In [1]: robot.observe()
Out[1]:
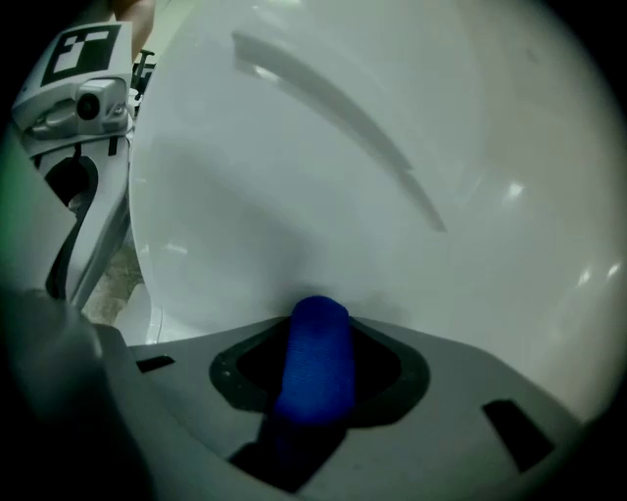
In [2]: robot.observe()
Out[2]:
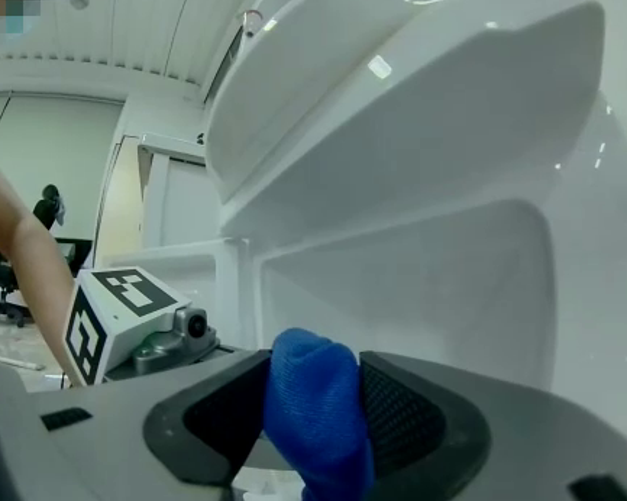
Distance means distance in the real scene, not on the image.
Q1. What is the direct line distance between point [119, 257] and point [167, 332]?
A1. About 26.9 cm

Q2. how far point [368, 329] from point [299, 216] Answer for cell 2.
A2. About 22.1 cm

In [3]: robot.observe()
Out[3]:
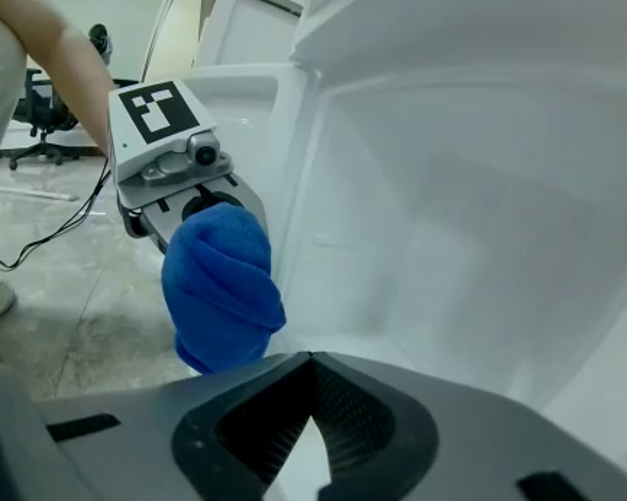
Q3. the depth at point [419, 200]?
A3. About 27.2 cm

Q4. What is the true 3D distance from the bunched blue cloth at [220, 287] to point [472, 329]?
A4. About 25.8 cm

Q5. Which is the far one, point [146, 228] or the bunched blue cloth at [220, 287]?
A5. Point [146, 228]

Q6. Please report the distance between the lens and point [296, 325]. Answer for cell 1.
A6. About 8.4 cm

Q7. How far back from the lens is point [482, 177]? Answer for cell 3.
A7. About 20.0 cm

